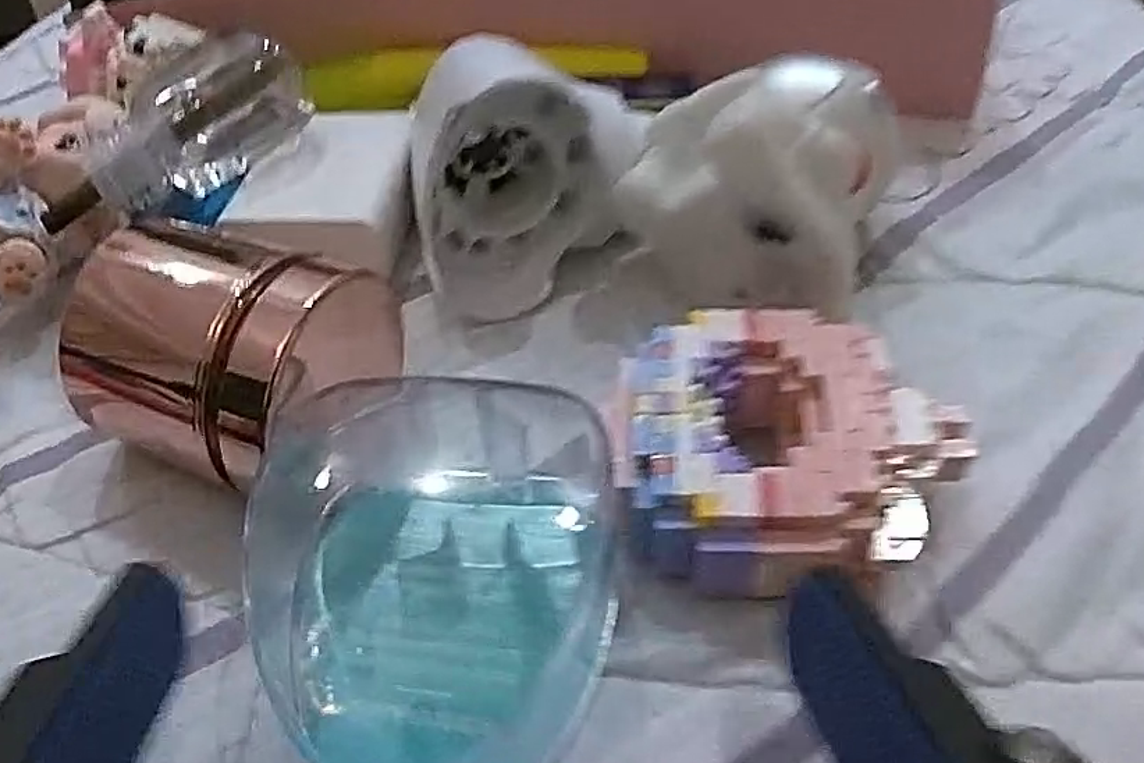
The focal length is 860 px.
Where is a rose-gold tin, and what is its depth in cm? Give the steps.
Pixel: (191, 333)
Endpoints: (194, 473), (261, 246)
Span in pixels = √((261 - 194)² + (473 - 246)²) = 237 px
Actual span ≈ 4.1 cm
Depth = focal length · actual span / span in pixels = 860 · 4.1 / 237 = 14.9 cm
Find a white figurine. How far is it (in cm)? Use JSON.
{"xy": [756, 183], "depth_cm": 15.2}
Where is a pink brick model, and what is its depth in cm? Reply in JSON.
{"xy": [771, 453], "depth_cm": 13.4}
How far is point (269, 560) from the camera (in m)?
0.126
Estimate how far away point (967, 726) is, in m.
0.071
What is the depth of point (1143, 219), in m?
0.181
